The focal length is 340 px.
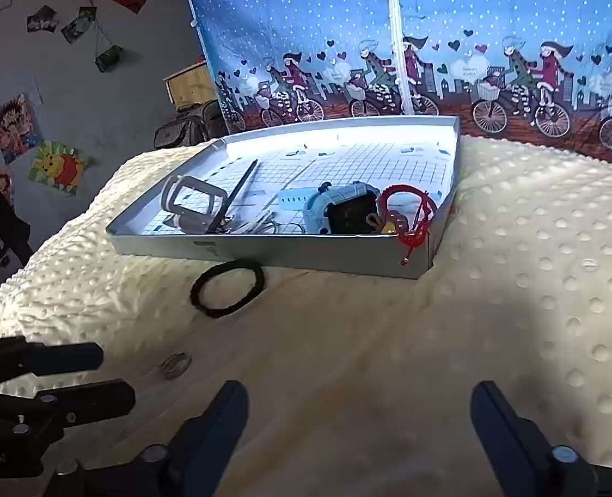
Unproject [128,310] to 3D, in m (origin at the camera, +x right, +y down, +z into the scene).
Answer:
(-0.148, 0.045, 0.245)

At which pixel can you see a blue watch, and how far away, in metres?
(337, 207), 0.210 metres

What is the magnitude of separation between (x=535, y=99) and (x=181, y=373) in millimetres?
921

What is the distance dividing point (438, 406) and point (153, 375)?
16.6 centimetres

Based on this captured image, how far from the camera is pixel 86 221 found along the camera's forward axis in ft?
1.779

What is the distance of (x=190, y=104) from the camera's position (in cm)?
154.3

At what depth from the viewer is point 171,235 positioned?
27.0 centimetres

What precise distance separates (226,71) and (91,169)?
4.386 ft

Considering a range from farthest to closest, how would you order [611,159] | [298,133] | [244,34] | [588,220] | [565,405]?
[244,34] → [611,159] → [298,133] → [588,220] → [565,405]

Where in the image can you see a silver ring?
(175, 365)

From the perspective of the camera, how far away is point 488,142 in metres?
0.331

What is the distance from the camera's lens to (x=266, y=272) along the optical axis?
0.237 metres

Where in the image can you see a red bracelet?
(411, 213)

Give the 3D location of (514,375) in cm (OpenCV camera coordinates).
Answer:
(9.6, 5.7, 12.5)

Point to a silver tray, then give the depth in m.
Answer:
[267,251], 0.233 m

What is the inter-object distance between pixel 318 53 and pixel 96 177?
1741 mm

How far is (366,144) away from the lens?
402mm

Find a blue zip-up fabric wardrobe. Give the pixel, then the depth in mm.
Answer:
(424,28), 694 mm

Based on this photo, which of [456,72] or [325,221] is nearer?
[325,221]

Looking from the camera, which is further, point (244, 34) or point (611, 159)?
point (244, 34)

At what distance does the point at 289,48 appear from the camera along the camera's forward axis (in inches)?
36.72

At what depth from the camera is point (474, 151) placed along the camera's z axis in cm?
31.3

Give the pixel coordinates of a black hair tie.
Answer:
(227, 288)
